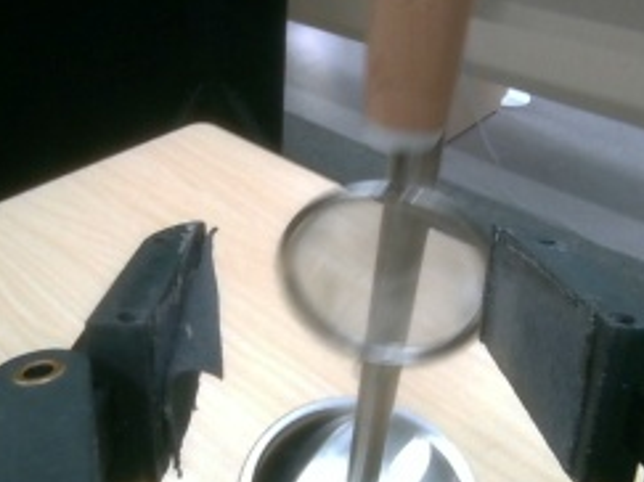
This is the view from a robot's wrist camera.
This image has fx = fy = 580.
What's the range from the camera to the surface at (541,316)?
3.4 inches
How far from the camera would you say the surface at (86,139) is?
49.8 inches
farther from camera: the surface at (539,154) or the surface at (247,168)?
the surface at (539,154)
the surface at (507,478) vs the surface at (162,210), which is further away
the surface at (162,210)
